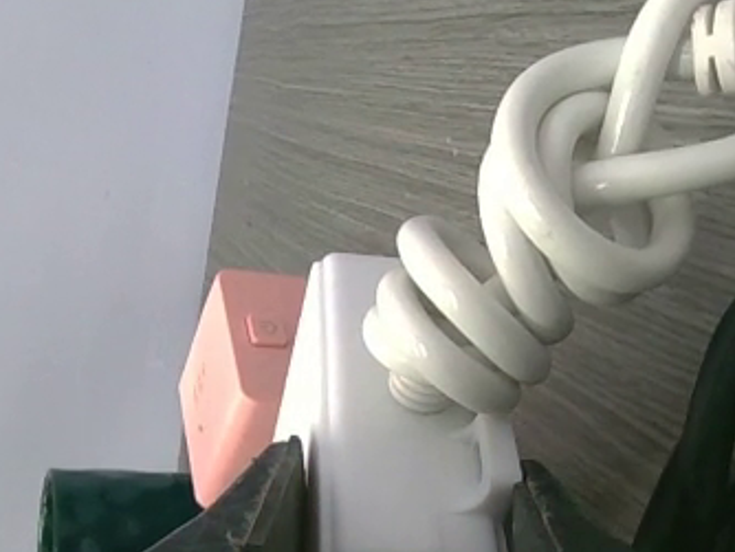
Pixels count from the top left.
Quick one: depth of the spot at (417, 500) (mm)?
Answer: about 127 millimeters
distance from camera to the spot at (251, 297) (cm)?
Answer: about 28.9 centimeters
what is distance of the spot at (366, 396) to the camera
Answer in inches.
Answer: about 5.5 inches
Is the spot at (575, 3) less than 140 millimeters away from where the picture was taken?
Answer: no
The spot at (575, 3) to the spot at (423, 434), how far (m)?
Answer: about 0.139 meters
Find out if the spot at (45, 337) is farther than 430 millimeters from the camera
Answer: yes
